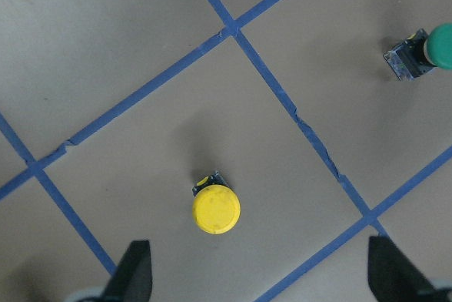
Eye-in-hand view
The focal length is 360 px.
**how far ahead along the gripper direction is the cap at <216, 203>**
4.7 in

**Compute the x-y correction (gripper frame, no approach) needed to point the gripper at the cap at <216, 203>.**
left: 0.9 in, then down: 0.9 in

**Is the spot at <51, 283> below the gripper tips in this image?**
yes

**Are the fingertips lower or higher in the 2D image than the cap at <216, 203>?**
lower

